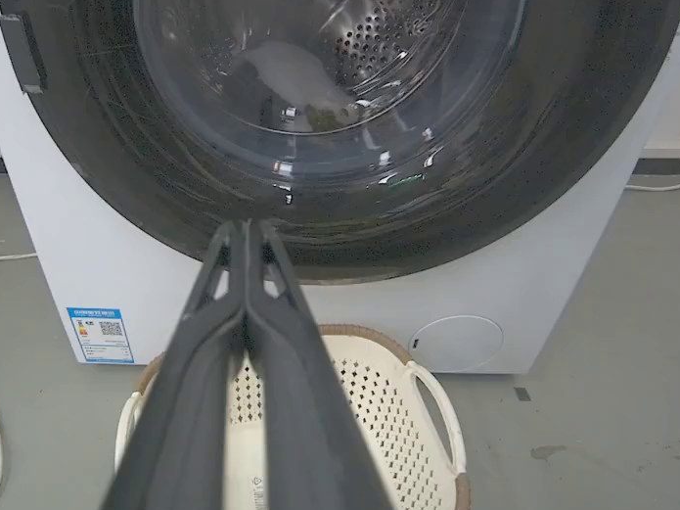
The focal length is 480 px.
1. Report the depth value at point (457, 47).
It's 0.421 m away.
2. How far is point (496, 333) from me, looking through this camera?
It's roughly 0.637 m from the lens.
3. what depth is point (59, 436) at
0.581 m from the camera.
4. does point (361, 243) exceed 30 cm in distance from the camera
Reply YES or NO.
YES
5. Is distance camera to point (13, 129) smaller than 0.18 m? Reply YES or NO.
NO
